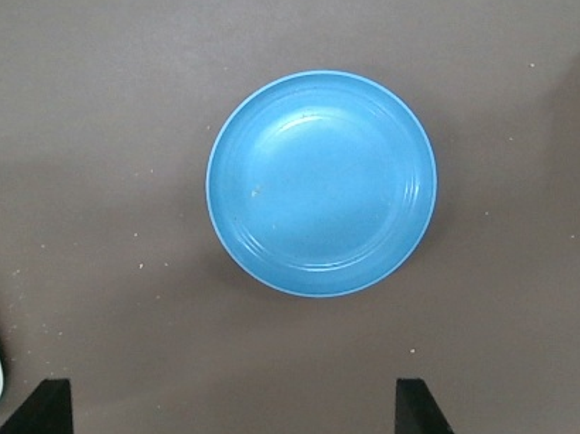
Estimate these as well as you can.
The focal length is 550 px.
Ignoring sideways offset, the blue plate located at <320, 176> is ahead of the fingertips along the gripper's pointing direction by 0.325 meters.
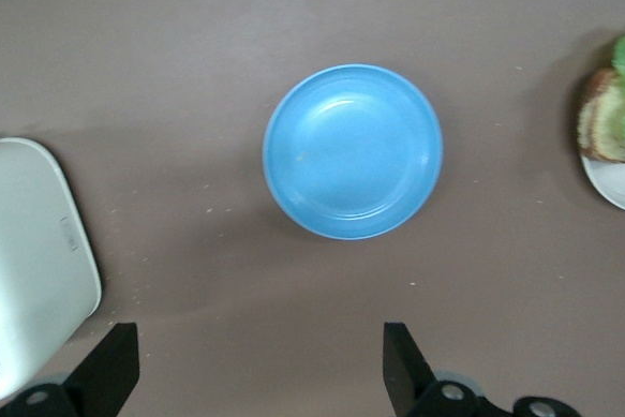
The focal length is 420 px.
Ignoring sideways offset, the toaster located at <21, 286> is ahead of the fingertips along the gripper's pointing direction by 0.196 meters.
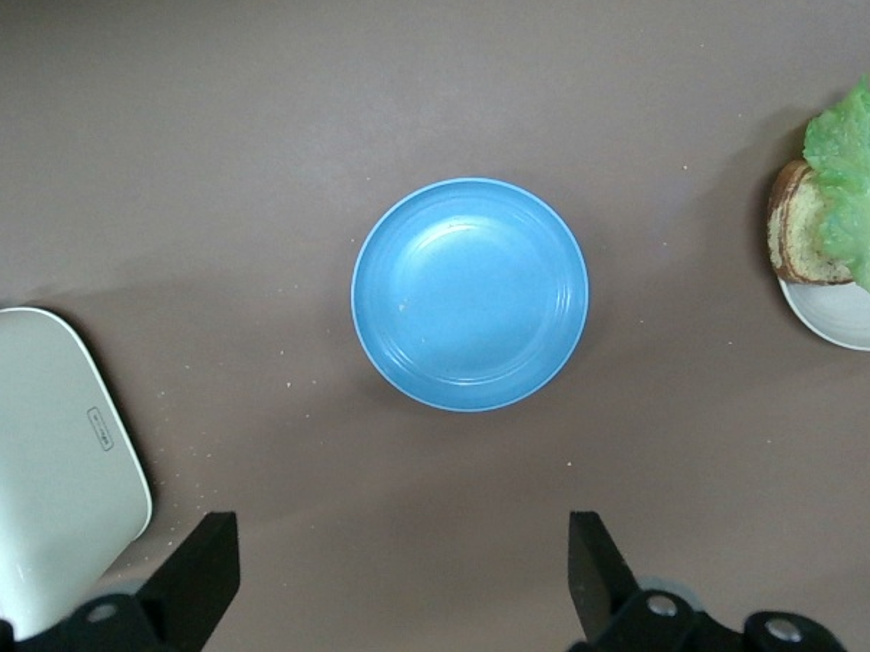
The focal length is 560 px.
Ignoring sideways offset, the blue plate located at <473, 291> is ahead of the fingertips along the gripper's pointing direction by 0.324 meters.
